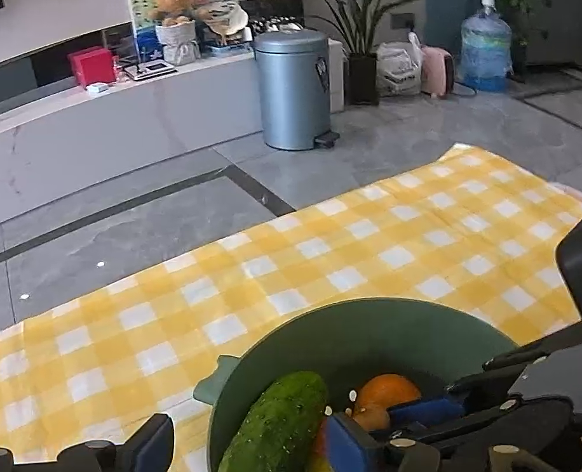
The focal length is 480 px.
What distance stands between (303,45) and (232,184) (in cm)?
50.9

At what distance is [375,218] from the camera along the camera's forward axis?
1.575 ft

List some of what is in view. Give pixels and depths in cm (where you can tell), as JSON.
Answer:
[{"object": "cucumber", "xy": [266, 458]}, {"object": "green bowl", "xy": [373, 309], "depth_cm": 26.6}, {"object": "grey bin", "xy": [292, 91], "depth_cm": 153.0}]

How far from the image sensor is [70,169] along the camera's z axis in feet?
4.757

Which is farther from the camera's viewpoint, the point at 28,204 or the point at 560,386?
the point at 28,204

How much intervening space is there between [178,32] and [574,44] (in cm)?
262.8

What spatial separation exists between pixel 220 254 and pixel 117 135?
122.7 cm

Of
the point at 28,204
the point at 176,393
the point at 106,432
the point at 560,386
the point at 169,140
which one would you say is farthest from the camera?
the point at 169,140

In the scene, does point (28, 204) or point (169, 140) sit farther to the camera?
point (169, 140)

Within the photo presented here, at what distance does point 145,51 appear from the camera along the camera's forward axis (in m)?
1.621

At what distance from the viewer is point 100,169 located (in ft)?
4.953

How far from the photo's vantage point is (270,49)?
147.5 centimetres

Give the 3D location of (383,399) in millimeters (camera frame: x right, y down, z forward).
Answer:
(52, 88, 245)

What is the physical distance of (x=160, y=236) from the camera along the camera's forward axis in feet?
4.083

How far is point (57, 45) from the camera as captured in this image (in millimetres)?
1489

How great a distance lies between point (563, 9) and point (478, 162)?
274.2 centimetres

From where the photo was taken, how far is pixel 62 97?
57.87 inches

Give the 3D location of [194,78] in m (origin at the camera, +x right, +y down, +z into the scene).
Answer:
(-0.321, -0.551, 1.555)
